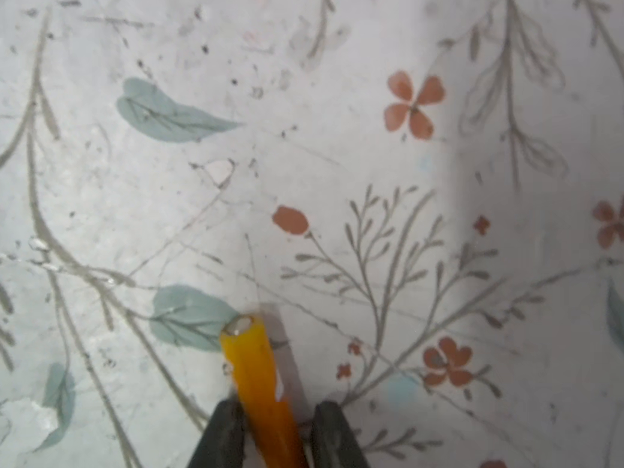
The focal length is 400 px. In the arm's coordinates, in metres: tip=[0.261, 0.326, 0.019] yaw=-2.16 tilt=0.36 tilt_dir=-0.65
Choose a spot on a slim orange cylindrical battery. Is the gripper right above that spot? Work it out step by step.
Slim orange cylindrical battery: at (245, 344)
Spot straight below the gripper: (274, 425)
Gap right in the image ≈ -0.006 m
Gap up in the image ≈ 0.020 m
Image right, in the arm's axes = (cos(yaw), sin(yaw)) = (cos(-2.16), sin(-2.16)) = (-0.556, -0.831)
Image up, in the arm's axes = (-sin(yaw), cos(yaw)) = (0.831, -0.556)
Move = gap right × image right + gap up × image up = -0.006 × (-0.556, -0.831) + 0.020 × (0.831, -0.556) = (0.020, -0.006) m
Goal = tip + move = (0.261, 0.326) + (0.020, -0.006) = (0.281, 0.320) m
Length of the move = √(0.020² + (-0.006)²) = 0.021 m
Lined up (within 0.02 m)? 0.021 ≥ 0.02, so no
